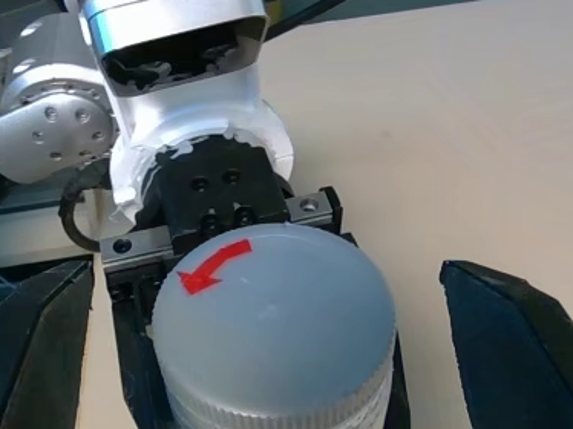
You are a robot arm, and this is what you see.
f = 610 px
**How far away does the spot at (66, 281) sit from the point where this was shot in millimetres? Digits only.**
104

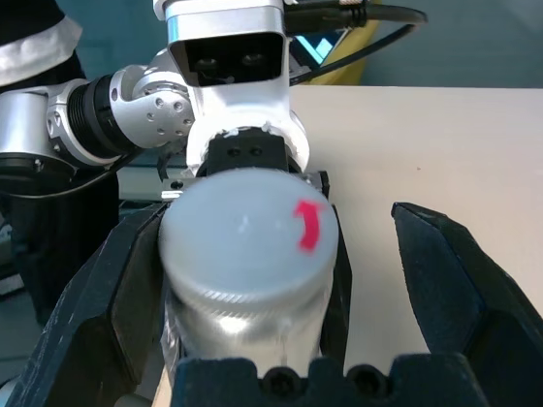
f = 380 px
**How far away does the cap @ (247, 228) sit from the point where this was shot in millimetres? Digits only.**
101

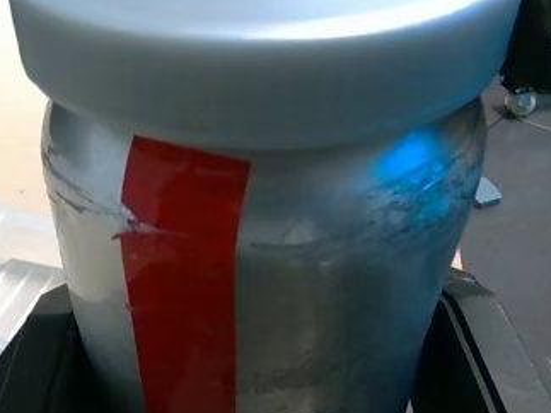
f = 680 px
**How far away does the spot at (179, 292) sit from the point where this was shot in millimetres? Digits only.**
81

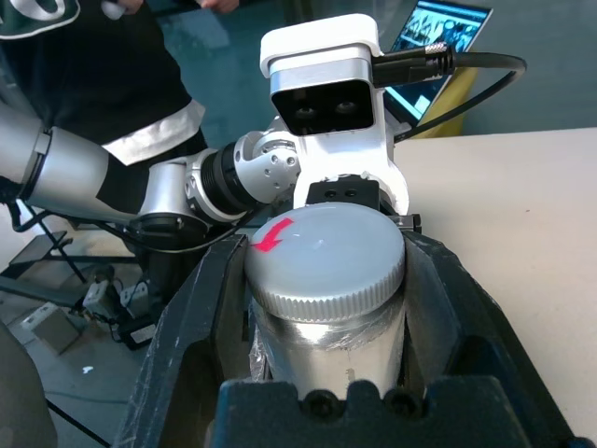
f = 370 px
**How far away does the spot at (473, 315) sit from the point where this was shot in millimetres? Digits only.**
82

